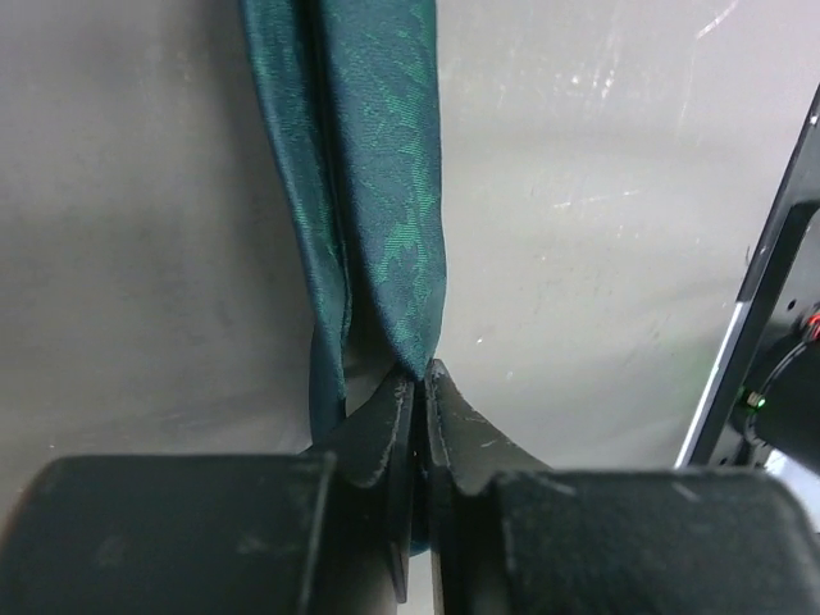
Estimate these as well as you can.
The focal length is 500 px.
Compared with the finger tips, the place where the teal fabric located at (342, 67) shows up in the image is higher.
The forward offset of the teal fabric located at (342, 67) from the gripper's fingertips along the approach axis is 2.6 centimetres.
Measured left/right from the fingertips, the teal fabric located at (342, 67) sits 1.7 centimetres to the left.
